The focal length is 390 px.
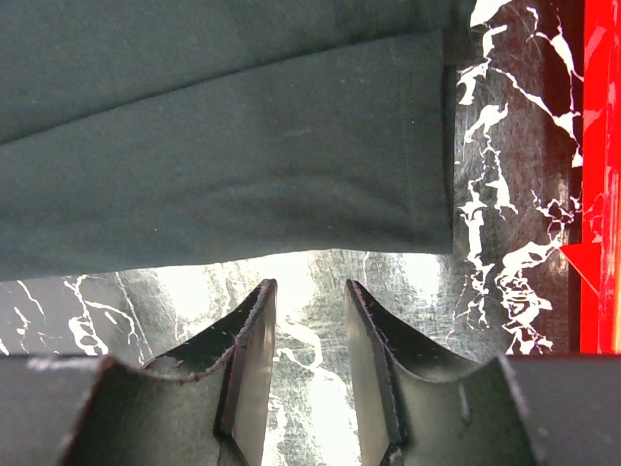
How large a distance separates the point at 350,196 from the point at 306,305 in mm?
78

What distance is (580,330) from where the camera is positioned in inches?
8.55

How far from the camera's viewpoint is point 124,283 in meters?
0.273

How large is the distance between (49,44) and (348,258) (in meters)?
0.208

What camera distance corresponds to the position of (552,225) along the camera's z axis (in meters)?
0.200

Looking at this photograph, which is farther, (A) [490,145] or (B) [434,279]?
(B) [434,279]

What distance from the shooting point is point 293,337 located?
26.1cm

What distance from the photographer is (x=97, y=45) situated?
0.214m

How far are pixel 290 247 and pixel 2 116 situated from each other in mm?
197

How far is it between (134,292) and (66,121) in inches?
4.64

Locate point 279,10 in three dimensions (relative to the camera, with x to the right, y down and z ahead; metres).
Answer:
(-0.015, -0.108, 0.190)

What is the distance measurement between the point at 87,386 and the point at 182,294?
244 millimetres

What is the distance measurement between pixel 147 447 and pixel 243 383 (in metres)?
0.038

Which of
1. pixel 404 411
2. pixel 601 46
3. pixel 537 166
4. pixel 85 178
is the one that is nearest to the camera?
pixel 404 411

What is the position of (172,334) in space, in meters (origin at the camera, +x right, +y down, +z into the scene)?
(-0.099, 0.073, 0.281)

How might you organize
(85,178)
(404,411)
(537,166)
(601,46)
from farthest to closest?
(85,178)
(537,166)
(601,46)
(404,411)

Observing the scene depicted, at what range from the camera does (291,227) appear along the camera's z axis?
23.0 centimetres

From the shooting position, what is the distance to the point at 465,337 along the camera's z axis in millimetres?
234

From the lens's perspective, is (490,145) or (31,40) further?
(31,40)

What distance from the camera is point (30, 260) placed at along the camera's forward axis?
0.280 metres

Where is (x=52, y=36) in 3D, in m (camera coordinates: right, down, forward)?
(-0.143, -0.109, 0.218)

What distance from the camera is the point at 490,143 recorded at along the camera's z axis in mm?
192
